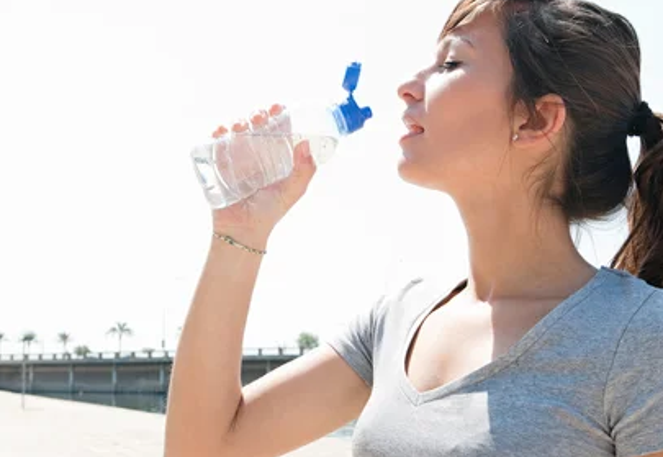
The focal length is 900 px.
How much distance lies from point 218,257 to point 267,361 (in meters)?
77.5

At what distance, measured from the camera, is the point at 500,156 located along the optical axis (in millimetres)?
1475

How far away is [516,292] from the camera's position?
4.90ft

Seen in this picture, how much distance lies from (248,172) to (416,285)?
406mm

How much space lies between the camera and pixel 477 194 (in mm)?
1515

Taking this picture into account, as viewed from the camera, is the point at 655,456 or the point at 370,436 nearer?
the point at 655,456

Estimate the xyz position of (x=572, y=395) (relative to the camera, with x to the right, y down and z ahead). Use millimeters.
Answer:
(327, 227, 1224)

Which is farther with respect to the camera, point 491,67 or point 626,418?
point 491,67

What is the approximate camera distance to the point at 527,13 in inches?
59.9

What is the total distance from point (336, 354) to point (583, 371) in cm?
61

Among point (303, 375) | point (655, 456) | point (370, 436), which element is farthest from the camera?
point (303, 375)

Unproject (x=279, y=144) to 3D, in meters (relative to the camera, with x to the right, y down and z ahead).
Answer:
(-0.10, -0.15, 1.65)

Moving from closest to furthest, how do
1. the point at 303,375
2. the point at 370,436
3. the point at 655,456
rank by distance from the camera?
the point at 655,456 → the point at 370,436 → the point at 303,375

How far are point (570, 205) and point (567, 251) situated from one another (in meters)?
0.09

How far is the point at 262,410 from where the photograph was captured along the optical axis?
164 cm

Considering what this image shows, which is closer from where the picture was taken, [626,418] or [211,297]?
[626,418]

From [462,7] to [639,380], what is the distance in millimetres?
737

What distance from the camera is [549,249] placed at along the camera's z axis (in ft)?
4.96

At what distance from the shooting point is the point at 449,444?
1.27 meters

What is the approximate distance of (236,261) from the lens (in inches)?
63.0

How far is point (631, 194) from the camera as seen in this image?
5.26ft

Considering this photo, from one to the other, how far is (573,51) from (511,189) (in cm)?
24

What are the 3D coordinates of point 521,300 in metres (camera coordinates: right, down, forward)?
(0.31, 0.12, 1.47)
